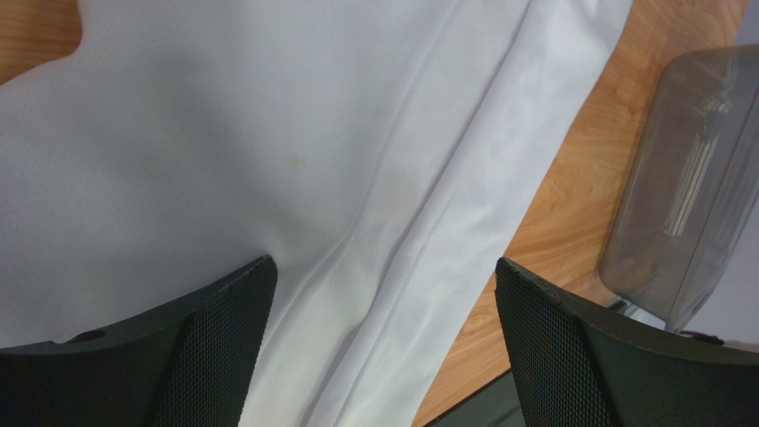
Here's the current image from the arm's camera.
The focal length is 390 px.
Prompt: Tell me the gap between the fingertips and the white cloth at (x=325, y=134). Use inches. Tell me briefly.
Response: Around 2.2 inches, I'd say.

